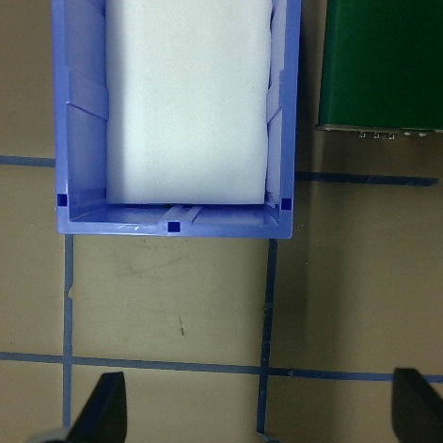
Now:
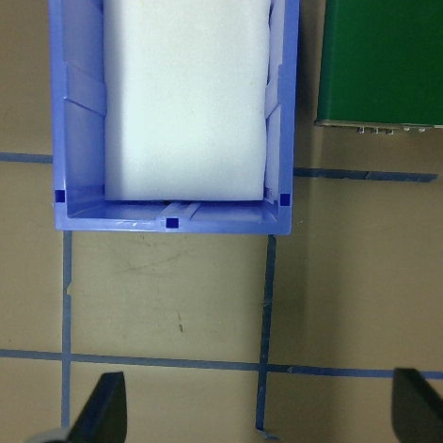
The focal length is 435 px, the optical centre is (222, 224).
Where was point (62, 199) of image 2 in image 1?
[64, 203]
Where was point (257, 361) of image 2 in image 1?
[258, 365]
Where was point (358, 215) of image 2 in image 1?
[359, 219]
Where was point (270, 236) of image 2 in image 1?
[271, 240]
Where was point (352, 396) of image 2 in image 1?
[352, 400]
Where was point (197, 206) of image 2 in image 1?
[198, 210]
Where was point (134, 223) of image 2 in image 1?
[136, 227]
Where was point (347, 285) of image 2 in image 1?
[348, 289]
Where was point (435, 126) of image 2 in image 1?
[436, 131]
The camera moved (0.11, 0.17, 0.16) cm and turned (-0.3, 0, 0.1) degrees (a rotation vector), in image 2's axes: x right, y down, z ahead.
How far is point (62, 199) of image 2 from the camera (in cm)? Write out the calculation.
Match in image 1: (64, 203)
Lens distortion: small
Without the rotation = (64, 203) rotated by (0.3, 0, -0.1) degrees = (64, 201)
Shift in x = 64 − 62 = 2 px, too small to triangulate
Depth by eye ≈ 36.3 cm
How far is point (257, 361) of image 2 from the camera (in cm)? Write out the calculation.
Match in image 1: (258, 365)
Lens distortion: small
Without the rotation = (258, 365) rotated by (0.3, 0, -0.1) degrees = (258, 362)
Shift in x = 258 − 257 = 1 px, too small to triangulate
Depth by eye ≈ 52.4 cm
